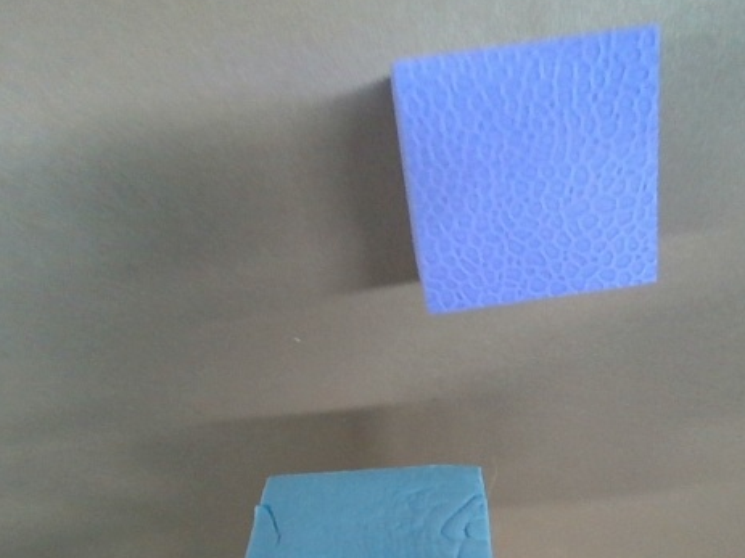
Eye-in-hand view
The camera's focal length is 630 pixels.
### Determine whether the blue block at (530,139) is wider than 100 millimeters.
no

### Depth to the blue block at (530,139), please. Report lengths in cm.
14.4

